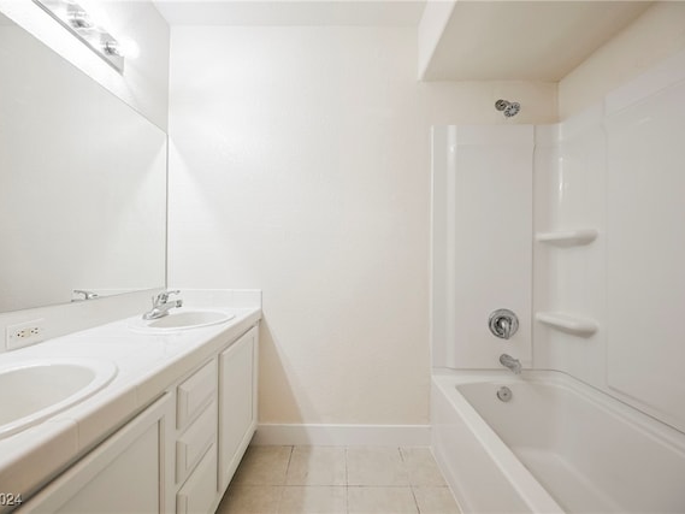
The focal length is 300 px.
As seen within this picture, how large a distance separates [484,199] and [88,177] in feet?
6.27

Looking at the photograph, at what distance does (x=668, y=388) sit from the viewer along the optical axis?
1122 millimetres

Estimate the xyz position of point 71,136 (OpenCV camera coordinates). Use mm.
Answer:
(-1058, -470, 1153)

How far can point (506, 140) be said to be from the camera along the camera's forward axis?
1.67 m

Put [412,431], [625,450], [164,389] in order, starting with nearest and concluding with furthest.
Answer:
[164,389], [625,450], [412,431]

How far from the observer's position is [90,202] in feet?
4.09

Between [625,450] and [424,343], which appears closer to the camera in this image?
[625,450]

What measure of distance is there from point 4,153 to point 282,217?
1.09 m

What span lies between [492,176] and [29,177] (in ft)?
6.63

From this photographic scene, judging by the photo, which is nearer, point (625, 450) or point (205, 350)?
point (205, 350)

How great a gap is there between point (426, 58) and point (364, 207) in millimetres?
855

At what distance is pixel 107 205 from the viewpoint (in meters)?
1.34

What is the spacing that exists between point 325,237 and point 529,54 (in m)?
1.41

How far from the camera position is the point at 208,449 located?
3.61ft

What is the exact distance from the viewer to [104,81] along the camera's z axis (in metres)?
1.32

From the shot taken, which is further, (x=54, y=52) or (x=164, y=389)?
(x=54, y=52)

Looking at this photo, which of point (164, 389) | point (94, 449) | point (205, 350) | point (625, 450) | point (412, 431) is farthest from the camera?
point (412, 431)

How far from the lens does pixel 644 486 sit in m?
1.15

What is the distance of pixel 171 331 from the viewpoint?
114 cm

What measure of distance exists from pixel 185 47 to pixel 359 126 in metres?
1.14

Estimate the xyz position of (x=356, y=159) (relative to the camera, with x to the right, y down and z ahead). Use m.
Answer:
(0.09, -0.57, 1.75)

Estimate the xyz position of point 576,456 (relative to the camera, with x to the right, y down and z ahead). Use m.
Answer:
(1.13, 0.97, 1.45)

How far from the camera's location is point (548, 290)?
1690 mm
